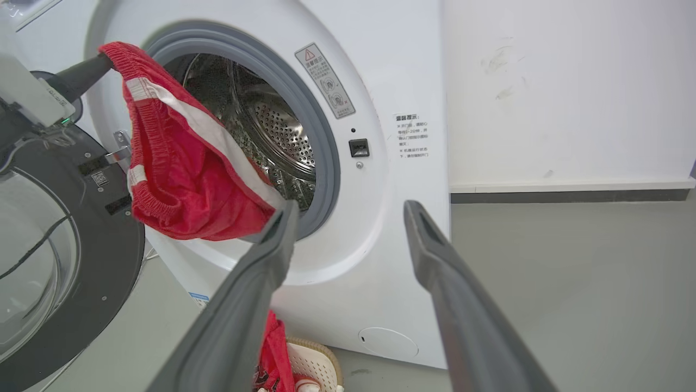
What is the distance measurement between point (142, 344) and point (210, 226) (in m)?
0.69

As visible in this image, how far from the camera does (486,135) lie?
2.684ft

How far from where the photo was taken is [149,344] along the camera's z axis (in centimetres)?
72.8

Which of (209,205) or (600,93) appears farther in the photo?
(600,93)

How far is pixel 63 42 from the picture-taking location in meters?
0.35

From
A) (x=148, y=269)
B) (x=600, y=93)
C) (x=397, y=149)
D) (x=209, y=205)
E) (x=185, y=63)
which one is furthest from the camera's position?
(x=148, y=269)

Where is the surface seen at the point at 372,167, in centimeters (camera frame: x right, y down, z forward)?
(3.3, -3.2, 32.8)

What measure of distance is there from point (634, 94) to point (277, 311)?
3.330 ft

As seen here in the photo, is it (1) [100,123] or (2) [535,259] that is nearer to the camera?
(1) [100,123]

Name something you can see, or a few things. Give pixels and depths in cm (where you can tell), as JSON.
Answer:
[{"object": "black-rimmed glass door", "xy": [55, 245]}, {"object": "white wall", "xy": [544, 82], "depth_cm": 69.6}]

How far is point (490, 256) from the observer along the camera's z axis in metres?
0.74

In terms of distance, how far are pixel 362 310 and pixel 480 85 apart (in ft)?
2.26

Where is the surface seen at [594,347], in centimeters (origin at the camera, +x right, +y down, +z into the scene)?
(48.1, 29.9, 48.8)

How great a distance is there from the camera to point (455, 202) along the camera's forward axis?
966 millimetres

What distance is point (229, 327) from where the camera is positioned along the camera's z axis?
6.1 centimetres

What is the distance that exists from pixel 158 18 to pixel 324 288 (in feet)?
1.46

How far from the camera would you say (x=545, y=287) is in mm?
618

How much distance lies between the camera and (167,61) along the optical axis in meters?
0.34
